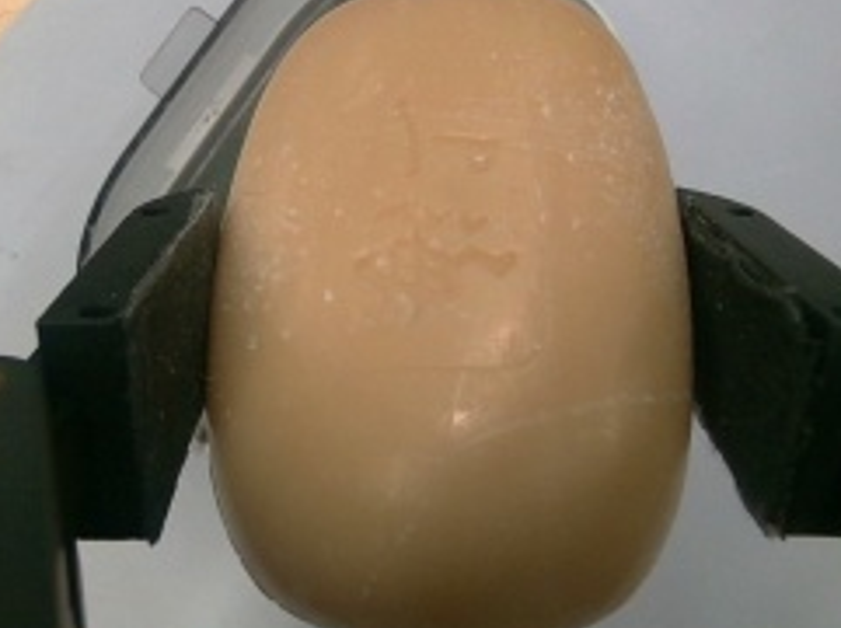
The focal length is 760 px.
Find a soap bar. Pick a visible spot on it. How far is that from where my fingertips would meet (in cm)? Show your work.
Where the fingertips would meet: pixel (424, 229), depth ≈ 10.8 cm
Soap bar: pixel (448, 395), depth ≈ 7.9 cm
Ahead = object depth − fingertip depth = 7.9 − 10.8 = -2.9 cm
Right of the fingertips ≈ 0.1 cm
Down from the fingertips ≈ 1.9 cm
Distance = √(ahead² + right² + down²) = √((-2.9)² + 0.1² + 1.9²) = 3.5 cm
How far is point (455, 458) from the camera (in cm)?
7.8
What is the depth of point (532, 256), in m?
0.084
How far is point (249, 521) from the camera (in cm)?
8.6
